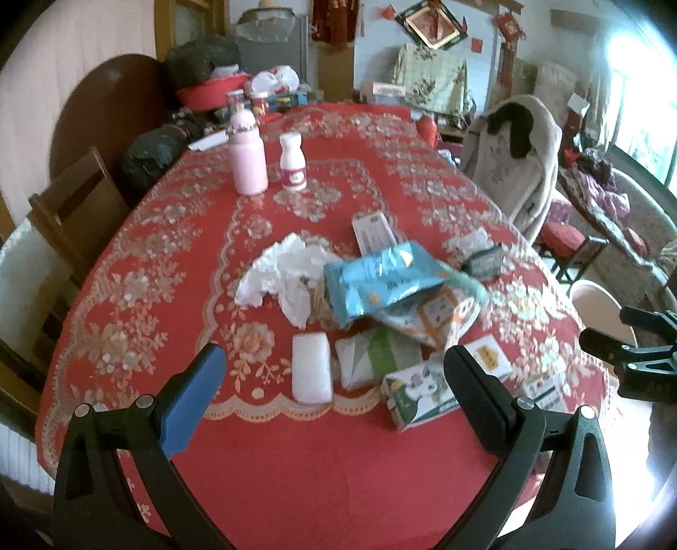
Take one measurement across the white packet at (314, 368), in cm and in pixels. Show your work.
True span ~ 3.3 cm
Opposite edges: (291, 369), (331, 368)
Span in pixels = sqrt((331 - 291)**2 + (369 - 368)**2) = 40 px
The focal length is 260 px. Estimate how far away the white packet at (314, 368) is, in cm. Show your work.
Distance from the camera = focal length * true span / span in pixels = 260 * 3.3 / 40 = 21.4 cm
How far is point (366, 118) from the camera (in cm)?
81.2
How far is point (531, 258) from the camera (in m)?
0.363
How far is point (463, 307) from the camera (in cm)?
22.7
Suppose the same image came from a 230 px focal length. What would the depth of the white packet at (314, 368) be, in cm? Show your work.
Distance from the camera = focal length * true span / span in pixels = 230 * 3.3 / 40 = 19.0 cm
